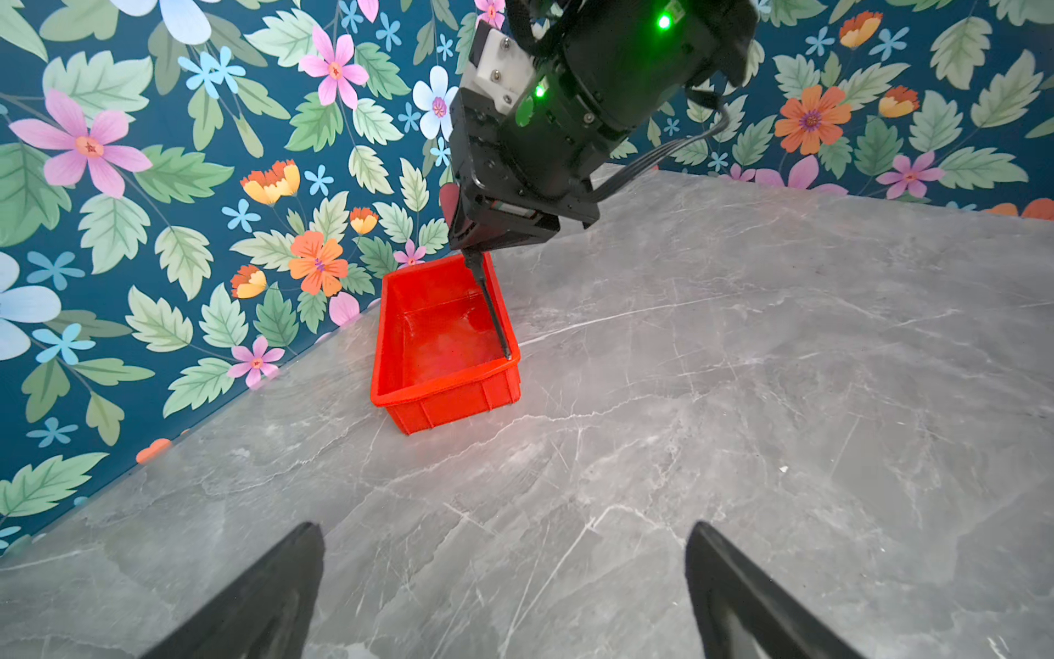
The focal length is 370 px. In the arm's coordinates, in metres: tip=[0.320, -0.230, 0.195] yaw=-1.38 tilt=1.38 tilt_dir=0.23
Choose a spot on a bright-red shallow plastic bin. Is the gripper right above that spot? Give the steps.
Bright-red shallow plastic bin: at (430, 383)
Going straight down, the gripper lands: below the image
Error right in the image: about -0.095 m
Error up in the image: about 0.178 m
Image right, in the arm's axes = (cos(yaw), sin(yaw)) = (cos(-1.38), sin(-1.38)) = (0.190, -0.982)
Image up, in the arm's axes = (-sin(yaw), cos(yaw)) = (0.982, 0.190)
Move = error right * image right + error up * image up = -0.095 * (0.190, -0.982) + 0.178 * (0.982, 0.190) = (0.157, 0.127) m
Goal = tip + move = (0.320, -0.230) + (0.157, 0.127) = (0.477, -0.103) m
Distance to move = sqrt(0.157^2 + 0.127^2) = 0.202 m
Lined up (within 0.02 m)? 0.202 >= 0.02, so no
